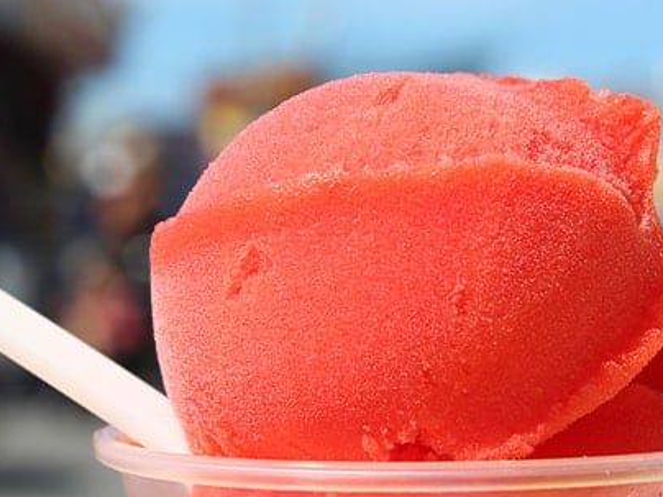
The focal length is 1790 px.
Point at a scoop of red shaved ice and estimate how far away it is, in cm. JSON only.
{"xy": [417, 271], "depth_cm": 21.2}
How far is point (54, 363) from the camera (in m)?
0.241
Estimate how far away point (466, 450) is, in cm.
21.6
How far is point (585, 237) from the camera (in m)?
0.215
